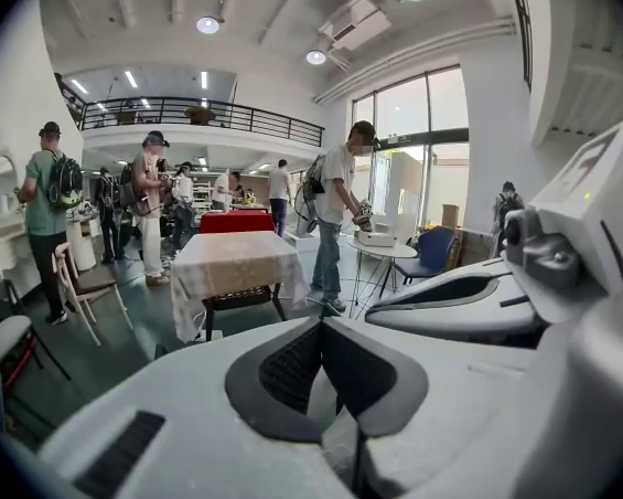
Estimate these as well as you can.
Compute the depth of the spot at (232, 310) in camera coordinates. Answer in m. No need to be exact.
1.4 metres

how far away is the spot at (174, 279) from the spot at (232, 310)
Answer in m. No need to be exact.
0.9 metres

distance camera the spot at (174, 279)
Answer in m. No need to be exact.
0.6 metres

